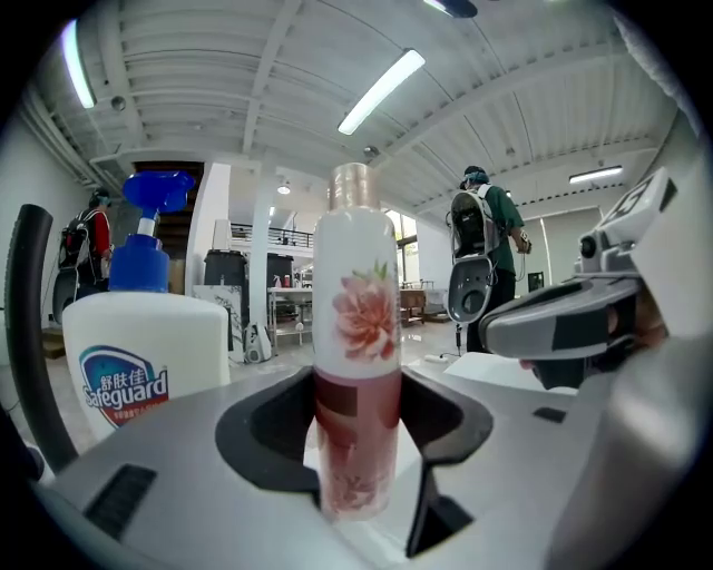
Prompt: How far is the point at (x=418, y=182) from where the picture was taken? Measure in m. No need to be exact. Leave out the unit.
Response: 3.06

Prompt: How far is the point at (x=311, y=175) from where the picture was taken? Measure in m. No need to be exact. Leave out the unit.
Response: 2.51

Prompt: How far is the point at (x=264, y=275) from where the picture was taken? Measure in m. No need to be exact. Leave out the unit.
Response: 2.06

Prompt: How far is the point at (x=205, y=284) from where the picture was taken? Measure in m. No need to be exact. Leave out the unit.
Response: 1.86

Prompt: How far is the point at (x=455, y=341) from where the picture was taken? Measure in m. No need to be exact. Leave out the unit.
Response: 2.33

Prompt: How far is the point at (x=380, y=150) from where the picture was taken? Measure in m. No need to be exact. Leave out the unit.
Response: 2.28

